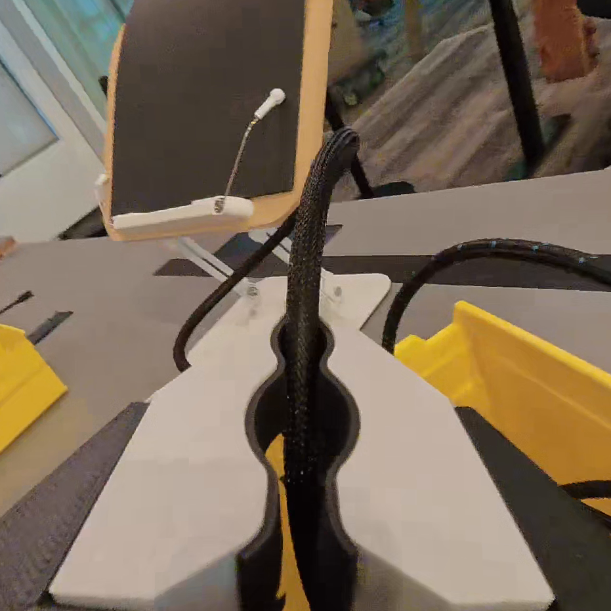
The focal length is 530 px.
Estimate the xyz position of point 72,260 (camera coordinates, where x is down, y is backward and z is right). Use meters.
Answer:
(-0.106, -1.395, -0.614)

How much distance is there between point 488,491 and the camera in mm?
76

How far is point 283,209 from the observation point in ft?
1.308

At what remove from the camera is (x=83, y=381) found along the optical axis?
73.4cm

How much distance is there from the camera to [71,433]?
626mm

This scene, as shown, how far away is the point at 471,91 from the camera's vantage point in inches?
123.99

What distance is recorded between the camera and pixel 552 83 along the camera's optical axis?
2.660m

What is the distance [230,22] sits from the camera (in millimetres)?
460

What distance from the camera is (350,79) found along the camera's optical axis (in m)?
4.140

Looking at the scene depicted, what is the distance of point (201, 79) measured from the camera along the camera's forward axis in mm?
481

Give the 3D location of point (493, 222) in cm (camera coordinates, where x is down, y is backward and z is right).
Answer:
(-8.1, -56.4, 19.3)
